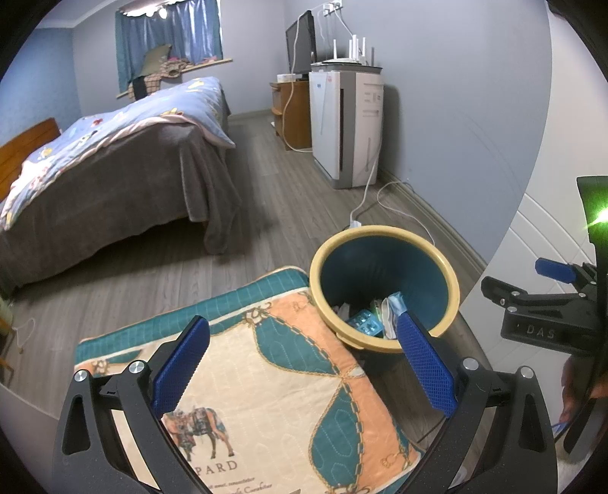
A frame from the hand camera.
The camera sees the quilted cushion located at (265, 380) at a depth of 28 centimetres.
The direct distance between the point at (272, 130) and the quilted cushion located at (265, 380) works out to 218 centimetres.
A string stretched from the point at (472, 152) to the point at (313, 187) would measure 75 centimetres.
Of the point at (472, 152) and the point at (370, 330), nearest the camera position is the point at (370, 330).
